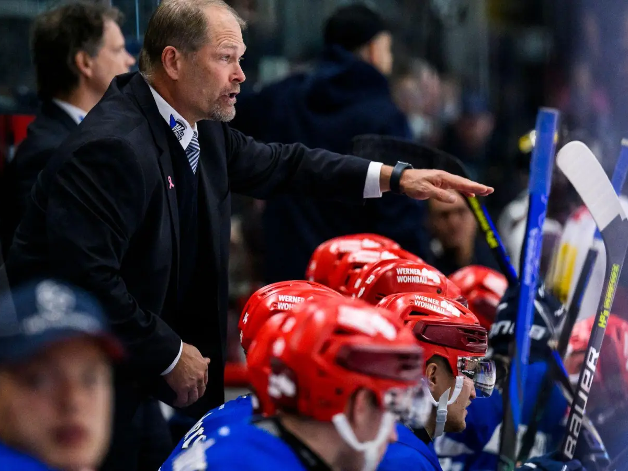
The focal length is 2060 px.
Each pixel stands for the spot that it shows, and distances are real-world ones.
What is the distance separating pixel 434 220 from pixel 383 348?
6362mm

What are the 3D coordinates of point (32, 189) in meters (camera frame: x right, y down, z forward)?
(-0.75, -0.12, 5.50)

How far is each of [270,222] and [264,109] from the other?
0.49 metres

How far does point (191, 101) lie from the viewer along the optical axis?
18.0ft

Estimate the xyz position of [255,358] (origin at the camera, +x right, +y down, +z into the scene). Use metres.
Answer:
(-0.11, 0.22, 3.74)

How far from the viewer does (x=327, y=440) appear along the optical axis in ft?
11.7

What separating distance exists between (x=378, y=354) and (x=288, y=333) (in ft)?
0.66

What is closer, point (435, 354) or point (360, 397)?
point (360, 397)

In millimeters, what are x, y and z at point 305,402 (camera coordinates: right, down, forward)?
(-14, 281, 3481)

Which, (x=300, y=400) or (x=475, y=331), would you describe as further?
(x=475, y=331)

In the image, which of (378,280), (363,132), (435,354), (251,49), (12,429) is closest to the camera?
(12,429)

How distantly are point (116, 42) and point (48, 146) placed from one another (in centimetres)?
60

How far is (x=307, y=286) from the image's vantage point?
567 cm

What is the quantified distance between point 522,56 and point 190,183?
797cm

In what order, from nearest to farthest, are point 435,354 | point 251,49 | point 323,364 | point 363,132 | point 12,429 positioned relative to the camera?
point 12,429, point 323,364, point 435,354, point 363,132, point 251,49

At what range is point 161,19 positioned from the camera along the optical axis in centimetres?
552

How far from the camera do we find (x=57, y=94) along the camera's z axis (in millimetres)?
7044

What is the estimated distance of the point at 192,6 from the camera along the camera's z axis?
548cm

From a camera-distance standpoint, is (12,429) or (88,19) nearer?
(12,429)

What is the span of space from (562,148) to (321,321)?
2459mm

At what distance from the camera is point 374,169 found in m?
6.24

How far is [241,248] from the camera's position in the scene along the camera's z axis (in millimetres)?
11866

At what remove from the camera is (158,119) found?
545cm
